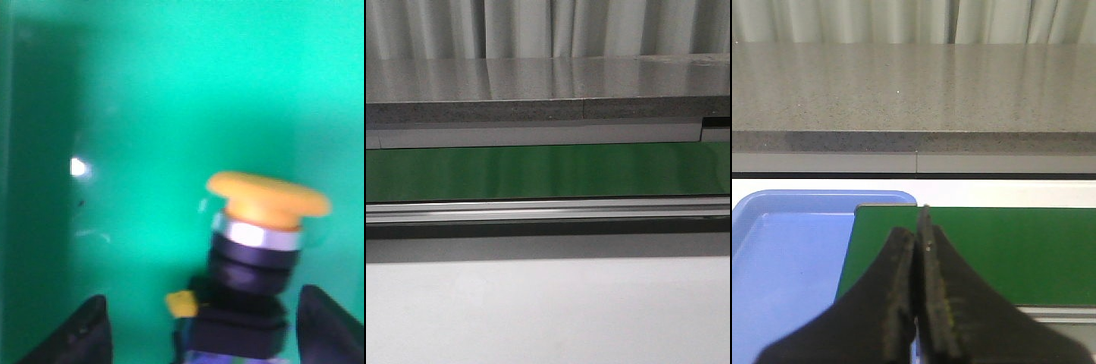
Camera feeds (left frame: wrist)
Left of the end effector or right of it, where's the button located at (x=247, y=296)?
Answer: right
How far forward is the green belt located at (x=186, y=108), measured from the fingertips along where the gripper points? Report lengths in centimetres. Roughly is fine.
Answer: 3
